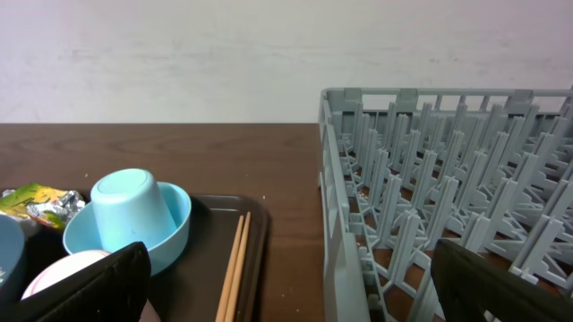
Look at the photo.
Could you tell me how far to the left or right the chopsticks at (235, 263) is from the fingers?
[1] left: 5 centimetres
[2] right: 5 centimetres
Answer: [1] left: 5 centimetres
Moving forward 8 centimetres along where it's aimed, does the hand stay short of the chopsticks at (235, 263)?
[1] Yes
[2] No
Answer: [1] Yes
